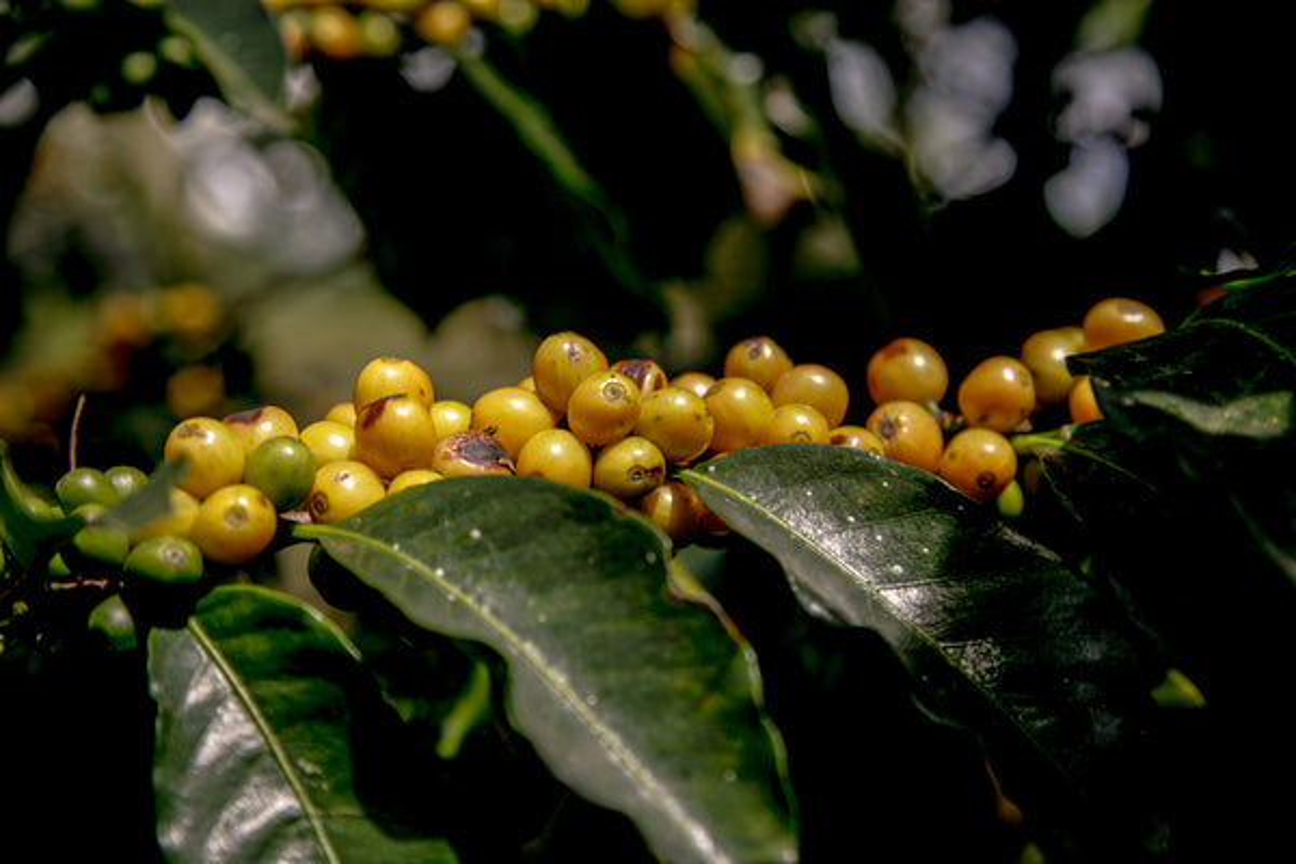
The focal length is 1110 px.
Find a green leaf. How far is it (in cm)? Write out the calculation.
Pixel: (942, 597)
Opposite edges: (731, 454), (1137, 731)
Span in pixels = √((1137 - 731)² + (731 - 454)²) = 491 px
Real span ≈ 8.2 cm
Distance from the camera = focal length · real span / span in pixels = 1110 · 8.2 / 491 = 18.5 cm
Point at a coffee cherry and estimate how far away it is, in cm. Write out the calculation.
Pixel: (234, 523)
Opposite edges: (199, 547), (271, 502)
Span in pixels = √((271 - 199)² + (547 - 502)²) = 85 px
Real span ≈ 1.4 cm
Distance from the camera = focal length · real span / span in pixels = 1110 · 1.4 / 85 = 18.3 cm
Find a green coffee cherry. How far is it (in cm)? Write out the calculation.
Pixel: (165, 560)
Opposite edges: (126, 558), (201, 562)
Span in pixels = √((201 - 126)² + (562 - 558)²) = 75 px
Real span ≈ 1.2 cm
Distance from the camera = focal length · real span / span in pixels = 1110 · 1.2 / 75 = 17.8 cm
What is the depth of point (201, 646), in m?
0.18
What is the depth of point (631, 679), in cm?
16.6
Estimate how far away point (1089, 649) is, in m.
0.18
